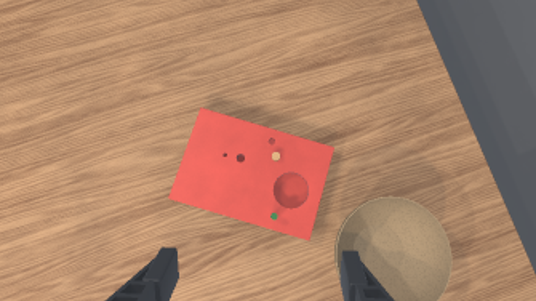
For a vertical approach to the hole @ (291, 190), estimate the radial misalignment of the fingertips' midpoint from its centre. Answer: around 2.0 inches
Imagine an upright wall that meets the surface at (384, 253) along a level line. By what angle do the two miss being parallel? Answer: around 90 degrees
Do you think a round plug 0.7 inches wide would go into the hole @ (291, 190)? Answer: yes
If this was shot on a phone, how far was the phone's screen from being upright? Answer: around 81 degrees
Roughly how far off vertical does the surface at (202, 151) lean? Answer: around 90 degrees
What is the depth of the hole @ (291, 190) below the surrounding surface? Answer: around 0.4 inches
